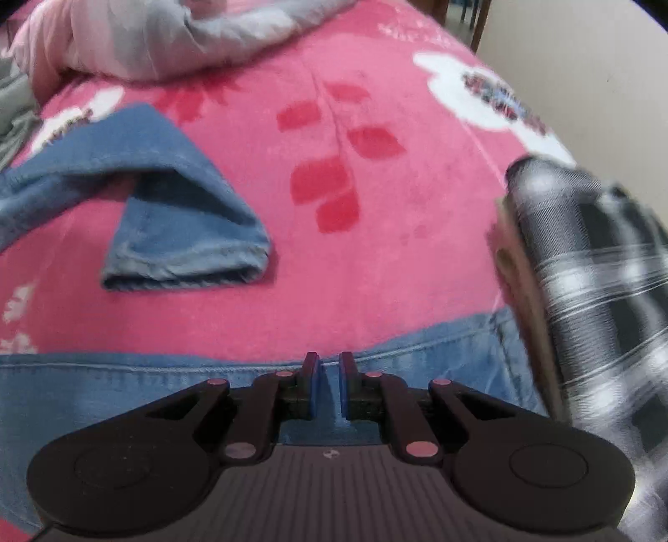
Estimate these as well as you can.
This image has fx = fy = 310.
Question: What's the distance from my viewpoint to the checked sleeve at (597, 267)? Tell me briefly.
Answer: Approximately 4.2 inches.

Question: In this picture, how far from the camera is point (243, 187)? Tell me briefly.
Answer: Its depth is about 8.5 inches.

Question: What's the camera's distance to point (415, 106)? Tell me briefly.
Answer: Approximately 10.6 inches.

